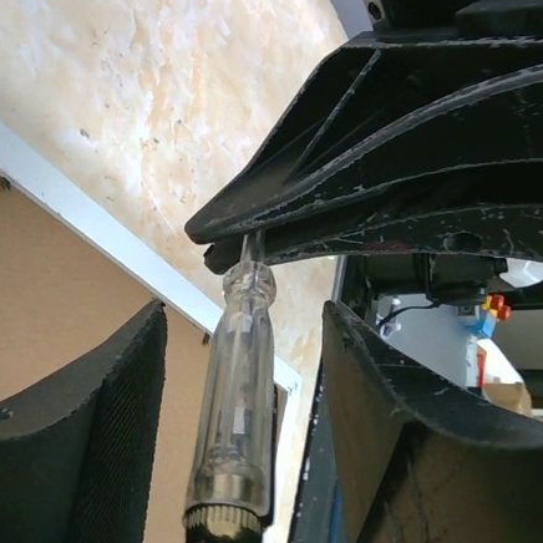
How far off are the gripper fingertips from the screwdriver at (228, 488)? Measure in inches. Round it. 2 in
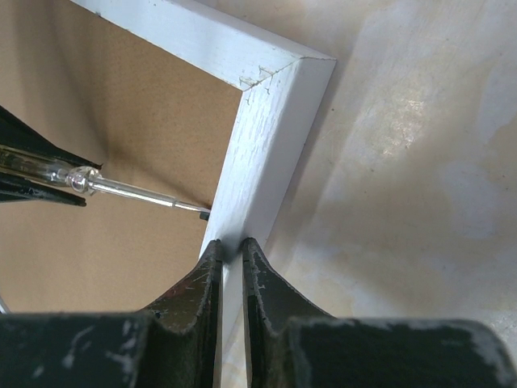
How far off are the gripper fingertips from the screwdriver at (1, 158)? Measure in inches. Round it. 5 in
